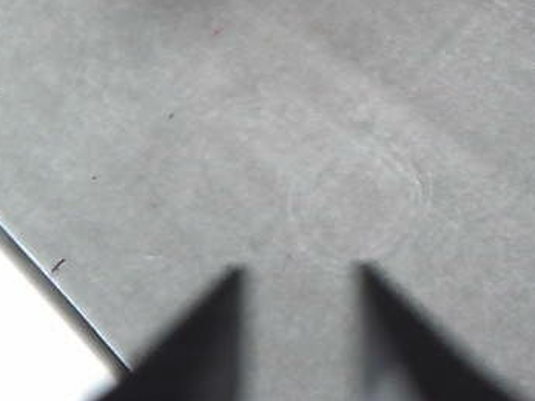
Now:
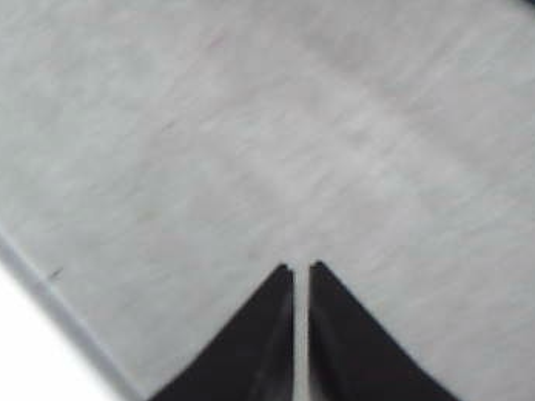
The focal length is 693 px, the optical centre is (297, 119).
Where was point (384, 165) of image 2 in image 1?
[387, 154]
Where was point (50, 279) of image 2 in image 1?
[52, 270]
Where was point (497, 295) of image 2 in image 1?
[500, 283]
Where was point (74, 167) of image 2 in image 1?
[76, 158]
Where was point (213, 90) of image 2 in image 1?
[215, 80]
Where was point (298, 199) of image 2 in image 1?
[301, 189]
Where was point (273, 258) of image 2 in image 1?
[276, 248]
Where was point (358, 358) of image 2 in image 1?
on the gripper
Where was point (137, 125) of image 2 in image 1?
[139, 116]
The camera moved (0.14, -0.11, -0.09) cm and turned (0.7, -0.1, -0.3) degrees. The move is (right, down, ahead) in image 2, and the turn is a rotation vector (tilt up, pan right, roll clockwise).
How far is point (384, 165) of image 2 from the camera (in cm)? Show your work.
Match in image 1: (387, 154)
Lens distortion: small
Without the rotation = (387, 154) rotated by (-0.7, 0.1, 0.3) degrees = (388, 163)
Parallax in x = 388 - 384 = 4 px, too small to triangulate
Depth by eye: about 32.2 cm
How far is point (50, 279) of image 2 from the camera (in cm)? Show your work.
Match in image 1: (52, 270)
Lens distortion: small
Without the rotation = (52, 270) rotated by (-0.7, 0.1, 0.3) degrees = (52, 278)
Parallax in x = 52 - 50 = 2 px, too small to triangulate
Depth by eye: about 34.6 cm
